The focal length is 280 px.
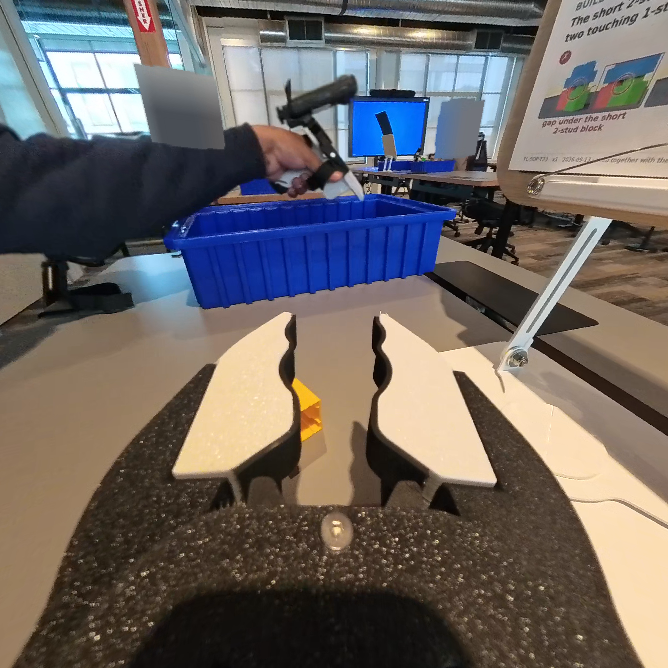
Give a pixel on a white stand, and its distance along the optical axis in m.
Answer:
(549,289), 0.222 m

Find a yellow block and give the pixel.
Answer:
[307,408]

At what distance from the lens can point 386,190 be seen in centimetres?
378.8

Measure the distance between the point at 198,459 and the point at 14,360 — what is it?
15.74 inches

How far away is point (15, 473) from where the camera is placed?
0.19 metres

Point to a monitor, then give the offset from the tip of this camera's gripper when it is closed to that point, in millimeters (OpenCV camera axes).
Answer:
(388, 126), offset (609, -2295, 2971)

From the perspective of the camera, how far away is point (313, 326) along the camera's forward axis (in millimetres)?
348

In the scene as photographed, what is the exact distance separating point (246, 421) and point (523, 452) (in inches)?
2.75

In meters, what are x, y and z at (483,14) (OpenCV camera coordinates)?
(2.240, -4.785, 4.192)

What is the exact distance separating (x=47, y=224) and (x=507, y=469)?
449 mm

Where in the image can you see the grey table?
(90, 379)

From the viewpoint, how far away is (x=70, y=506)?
0.17 meters

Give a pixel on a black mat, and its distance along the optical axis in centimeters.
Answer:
(506,300), 39.4 centimeters

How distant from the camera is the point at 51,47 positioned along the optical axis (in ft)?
12.62

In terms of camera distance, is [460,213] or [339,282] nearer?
[339,282]

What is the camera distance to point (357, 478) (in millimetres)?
183

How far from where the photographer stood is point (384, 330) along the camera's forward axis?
11.4 cm

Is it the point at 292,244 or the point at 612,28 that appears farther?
the point at 292,244

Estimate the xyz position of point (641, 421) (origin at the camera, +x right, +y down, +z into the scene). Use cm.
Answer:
(23.0, 6.5, 20.9)

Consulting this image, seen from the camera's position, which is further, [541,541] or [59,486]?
[59,486]

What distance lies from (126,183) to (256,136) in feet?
0.61

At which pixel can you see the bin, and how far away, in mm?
(307, 260), 401 mm

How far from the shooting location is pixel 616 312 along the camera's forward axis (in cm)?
35.7
